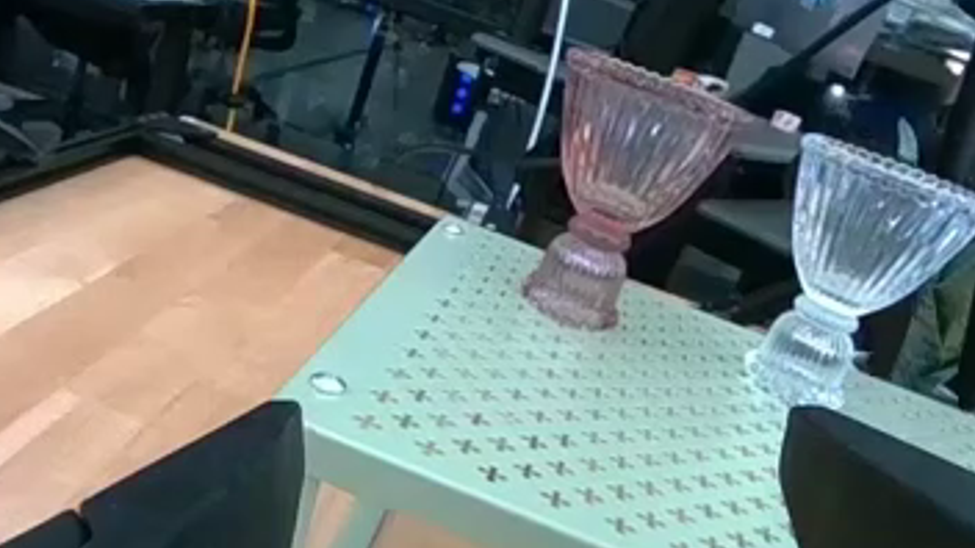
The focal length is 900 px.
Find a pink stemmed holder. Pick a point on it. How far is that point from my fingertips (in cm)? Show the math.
Where the fingertips would meet: at (539, 443), depth ≈ 11.0 cm
Pink stemmed holder: at (649, 128), depth ≈ 29.5 cm
Ahead = object depth - fingertip depth = 29.5 - 11.0 = 18.5 cm
Right of the fingertips ≈ 5.3 cm
Down from the fingertips ≈ -7.1 cm
Straight-line distance = √(ahead² + right² + down²) = √(18.5² + 5.3² + (-7.1)²) = 20.5 cm
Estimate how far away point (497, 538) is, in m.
0.202
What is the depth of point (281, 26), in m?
3.037
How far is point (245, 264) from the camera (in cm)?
63.0
